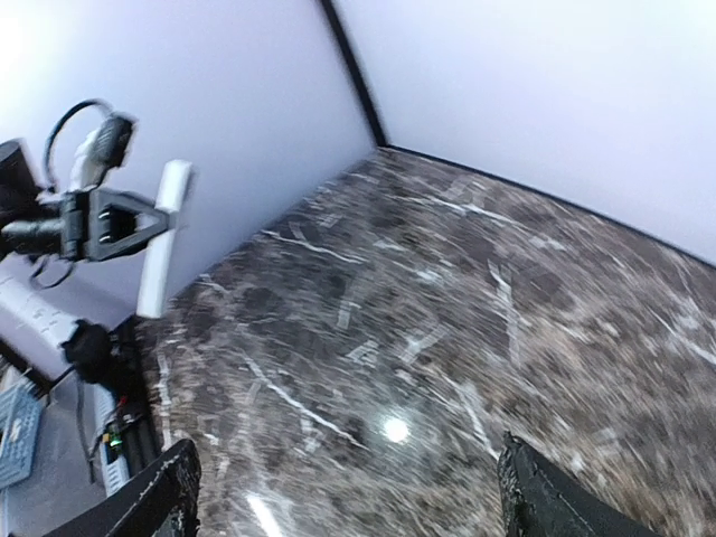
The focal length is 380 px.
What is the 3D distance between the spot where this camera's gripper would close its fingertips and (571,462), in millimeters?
319

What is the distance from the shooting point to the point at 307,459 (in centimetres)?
40.1

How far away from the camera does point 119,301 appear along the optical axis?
726 millimetres

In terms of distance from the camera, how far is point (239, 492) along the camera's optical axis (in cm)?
39.1

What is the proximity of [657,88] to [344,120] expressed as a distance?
685mm

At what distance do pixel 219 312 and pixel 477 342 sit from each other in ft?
1.446

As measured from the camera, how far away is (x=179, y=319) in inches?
27.03

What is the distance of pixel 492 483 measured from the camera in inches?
12.19

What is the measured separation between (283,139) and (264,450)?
0.636 metres

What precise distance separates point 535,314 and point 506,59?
381 millimetres

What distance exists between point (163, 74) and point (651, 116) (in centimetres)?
79.7

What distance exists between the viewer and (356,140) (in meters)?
0.913

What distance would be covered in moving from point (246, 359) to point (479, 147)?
554 millimetres

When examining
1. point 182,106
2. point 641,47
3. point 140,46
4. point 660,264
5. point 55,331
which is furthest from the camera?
point 182,106

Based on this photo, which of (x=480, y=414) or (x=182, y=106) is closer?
(x=480, y=414)

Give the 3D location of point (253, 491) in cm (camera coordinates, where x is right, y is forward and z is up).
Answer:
(-11.0, 38.8, -25.9)

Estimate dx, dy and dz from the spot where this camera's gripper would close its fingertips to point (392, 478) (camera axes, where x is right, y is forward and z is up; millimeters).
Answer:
(45, 258, -162)

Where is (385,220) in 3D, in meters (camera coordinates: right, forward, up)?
(0.067, 0.670, 0.086)

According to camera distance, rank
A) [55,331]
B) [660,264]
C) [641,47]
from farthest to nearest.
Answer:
[55,331]
[660,264]
[641,47]

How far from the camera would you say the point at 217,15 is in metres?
0.613

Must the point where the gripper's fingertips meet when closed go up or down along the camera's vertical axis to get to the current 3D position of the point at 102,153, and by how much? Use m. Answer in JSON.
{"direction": "up", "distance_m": 0.164}

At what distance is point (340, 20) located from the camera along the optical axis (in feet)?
2.403

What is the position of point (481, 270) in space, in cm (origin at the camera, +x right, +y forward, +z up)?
(18.5, 50.8, -0.1)

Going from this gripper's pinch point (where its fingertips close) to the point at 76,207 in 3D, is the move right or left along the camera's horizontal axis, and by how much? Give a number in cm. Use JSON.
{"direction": "left", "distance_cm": 24.5}

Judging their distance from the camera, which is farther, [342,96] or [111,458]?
[342,96]

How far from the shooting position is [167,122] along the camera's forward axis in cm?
65.0

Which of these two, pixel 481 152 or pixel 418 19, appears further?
pixel 481 152
